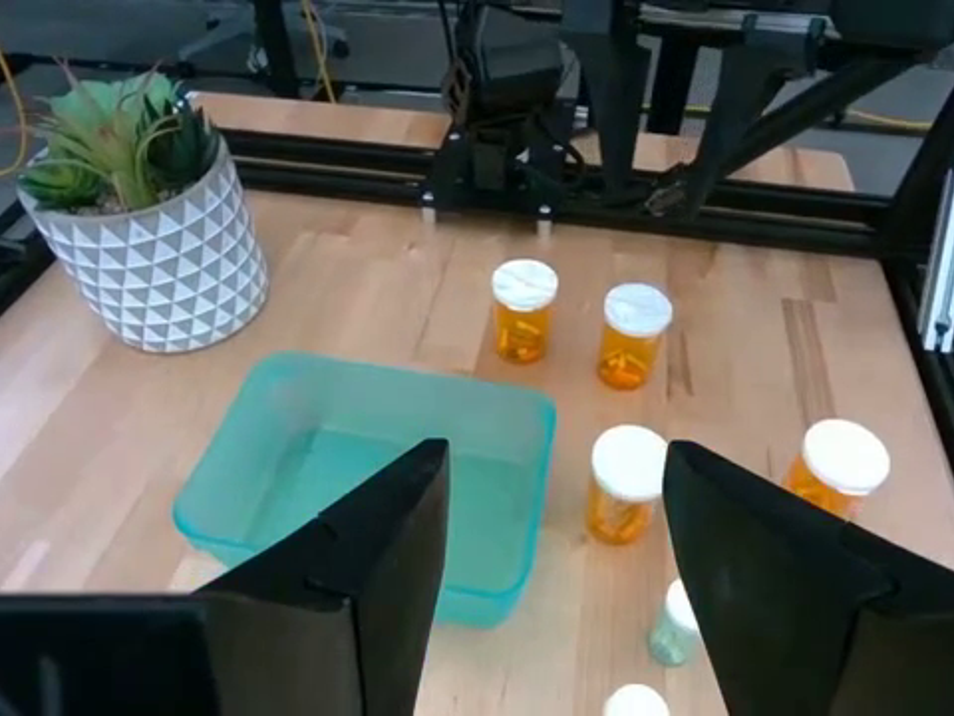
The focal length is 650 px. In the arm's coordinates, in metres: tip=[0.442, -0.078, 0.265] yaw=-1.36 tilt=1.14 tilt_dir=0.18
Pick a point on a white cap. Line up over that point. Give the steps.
White cap: pixel (843, 450)
Where the gripper would land: below the image
Error right in the image: about 0.193 m
Error up in the image: about 0.156 m
Image right, in the arm's axes = (cos(yaw), sin(yaw)) = (cos(-1.36), sin(-1.36)) = (0.209, -0.978)
Image up, in the arm's axes = (-sin(yaw), cos(yaw)) = (0.978, 0.209)
Move = error right * image right + error up * image up = 0.193 * (0.209, -0.978) + 0.156 * (0.978, 0.209) = (0.193, -0.156) m
Target = tip + move = (0.442, -0.078) + (0.193, -0.156) = (0.635, -0.234) m
Distance to move = sqrt(0.193^2 + (-0.156)^2) = 0.248 m
Lined up already (within 0.02 m)? 0.248 >= 0.02, so no
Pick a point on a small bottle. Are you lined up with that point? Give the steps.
Small bottle: pixel (636, 305)
Where the gripper would land: below the image
Error right in the image: about 0.092 m
Error up in the image: about 0.272 m
Image right, in the arm's axes = (cos(yaw), sin(yaw)) = (cos(-1.36), sin(-1.36)) = (0.209, -0.978)
Image up, in the arm's axes = (-sin(yaw), cos(yaw)) = (0.978, 0.209)
Move = error right * image right + error up * image up = 0.092 * (0.209, -0.978) + 0.272 * (0.978, 0.209) = (0.285, -0.033) m
Target = tip + move = (0.442, -0.078) + (0.285, -0.033) = (0.727, -0.111) m
Distance to move = sqrt(0.285^2 + (-0.033)^2) = 0.287 m
Lined up (within 0.02 m)? 0.287 >= 0.02, so no
